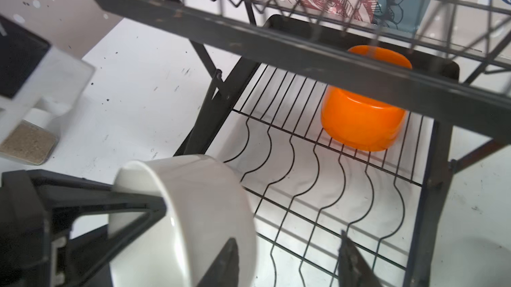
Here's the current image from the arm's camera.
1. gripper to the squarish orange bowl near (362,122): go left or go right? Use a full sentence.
Relative to my fingers, the squarish orange bowl near (362,122) is on my right.
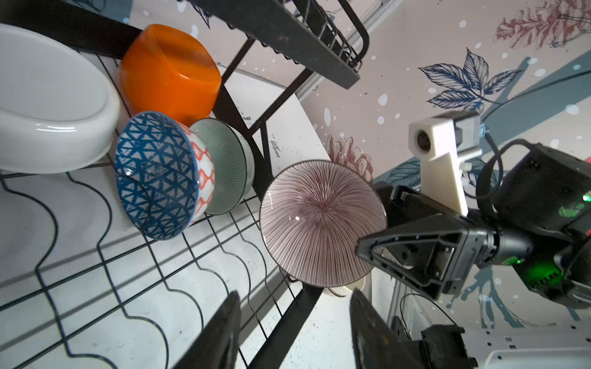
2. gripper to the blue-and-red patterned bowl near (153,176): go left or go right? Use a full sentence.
Relative to my fingers, the blue-and-red patterned bowl near (153,176) is on my left.
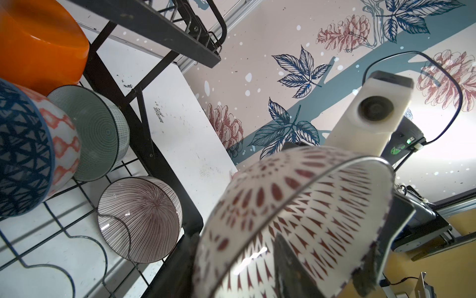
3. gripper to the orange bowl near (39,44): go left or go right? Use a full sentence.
Relative to my fingers, the orange bowl near (39,44) is on my left.
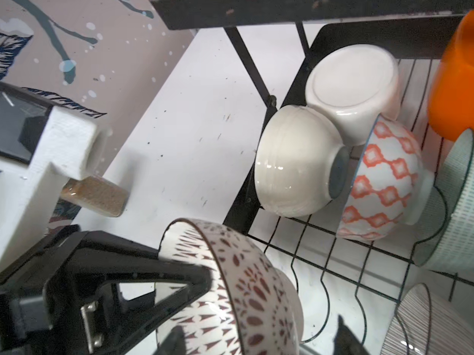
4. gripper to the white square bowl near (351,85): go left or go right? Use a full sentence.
Relative to my fingers, the white square bowl near (351,85) is on my right.
